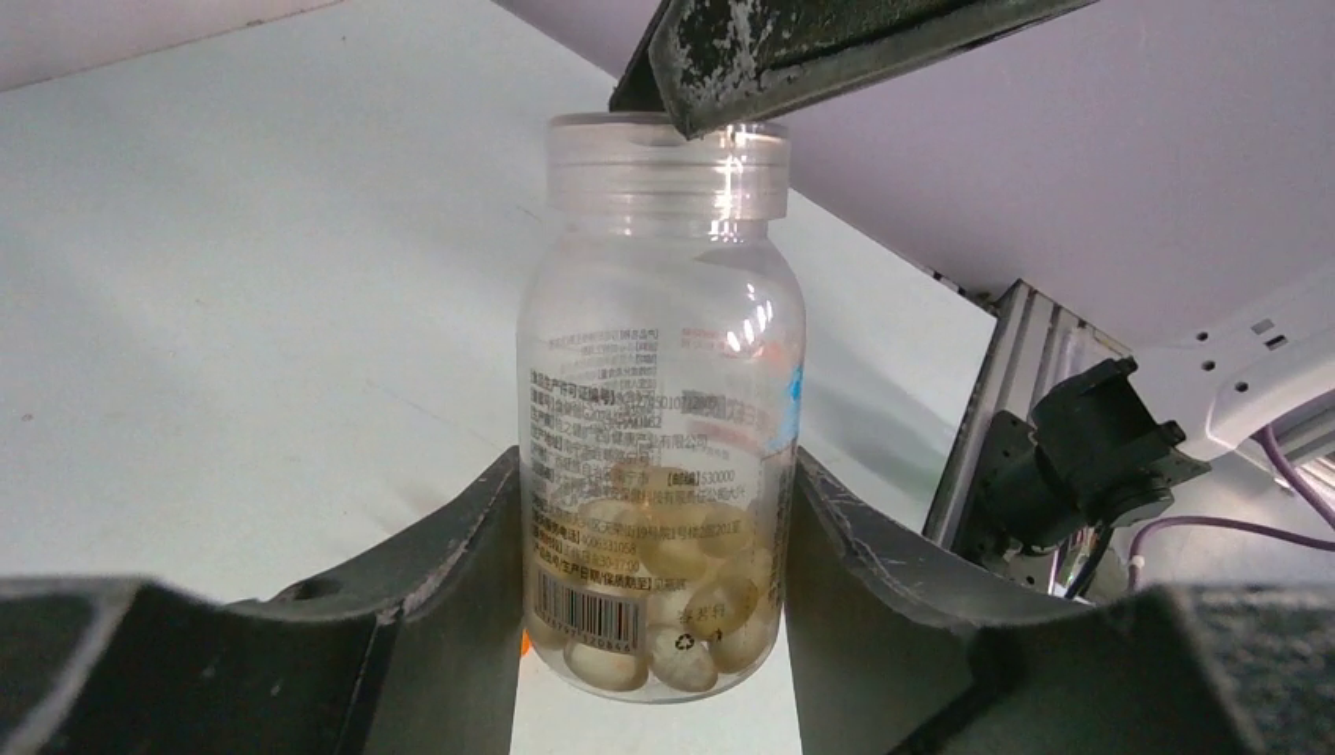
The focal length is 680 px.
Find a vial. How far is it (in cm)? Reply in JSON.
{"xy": [665, 315], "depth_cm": 9.8}
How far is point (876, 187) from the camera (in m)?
0.732
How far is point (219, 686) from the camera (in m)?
0.045
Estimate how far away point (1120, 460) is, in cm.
39.3
